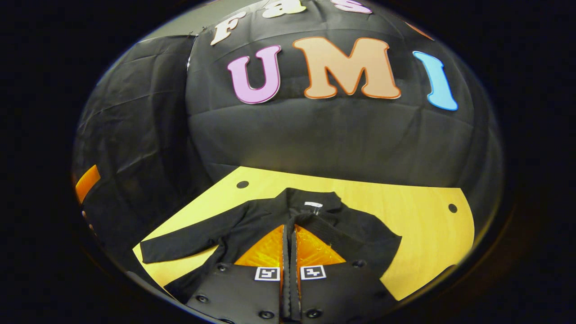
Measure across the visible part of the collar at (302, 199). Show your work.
Actual size ≈ 21.2 cm
Edges: (270, 200), (340, 198)
Size in the image = √((340 − 270)² + (200 − 198)²) = 70 px
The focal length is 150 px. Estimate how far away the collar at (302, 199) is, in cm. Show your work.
Depth = focal length × actual size ÷ size in the image = 150 × 21.2 ÷ 70 = 45.4 cm
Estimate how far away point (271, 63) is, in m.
0.422
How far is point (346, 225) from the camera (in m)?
0.326
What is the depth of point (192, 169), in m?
0.905
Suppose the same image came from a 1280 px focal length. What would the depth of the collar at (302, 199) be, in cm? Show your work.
Depth = focal length × actual size ÷ size in the image = 1280 × 21.2 ÷ 70 = 387.7 cm
